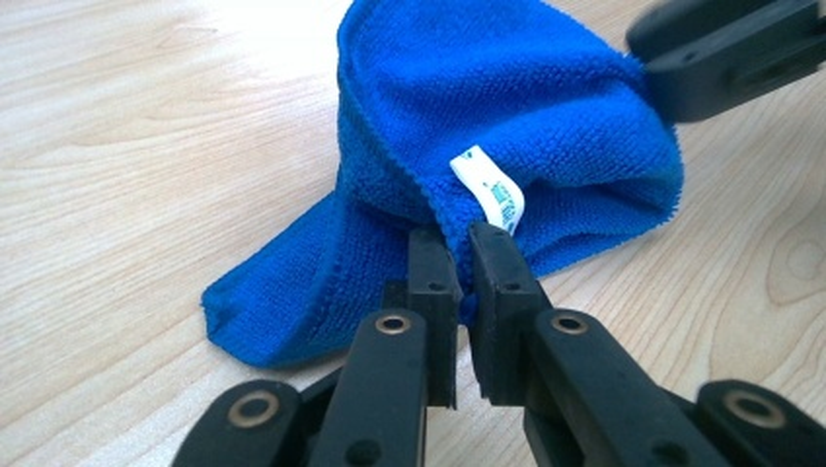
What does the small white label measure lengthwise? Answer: 2.3 cm.
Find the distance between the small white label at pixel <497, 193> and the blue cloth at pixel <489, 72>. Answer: 3.7 cm.
